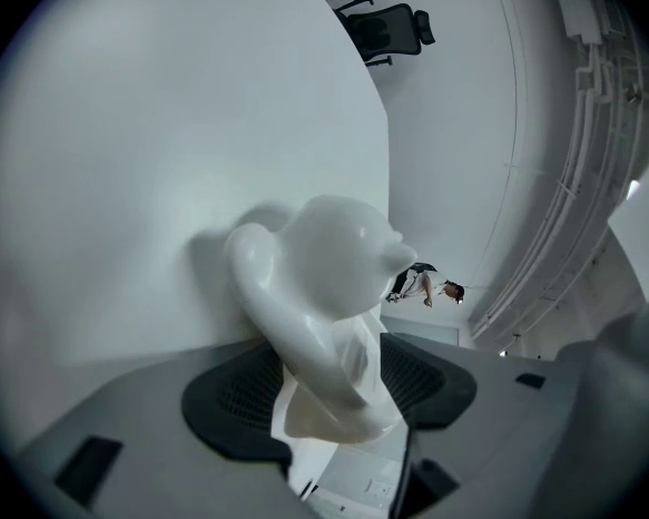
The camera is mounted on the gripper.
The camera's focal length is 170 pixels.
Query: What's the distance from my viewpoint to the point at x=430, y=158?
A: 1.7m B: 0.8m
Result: A
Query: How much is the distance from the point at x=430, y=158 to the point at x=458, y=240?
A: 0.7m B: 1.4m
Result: B
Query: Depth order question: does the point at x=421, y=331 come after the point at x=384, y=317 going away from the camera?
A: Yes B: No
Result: B
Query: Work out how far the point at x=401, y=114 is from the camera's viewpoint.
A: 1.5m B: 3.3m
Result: A
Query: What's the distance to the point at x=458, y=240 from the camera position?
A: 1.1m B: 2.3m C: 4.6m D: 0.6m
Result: B
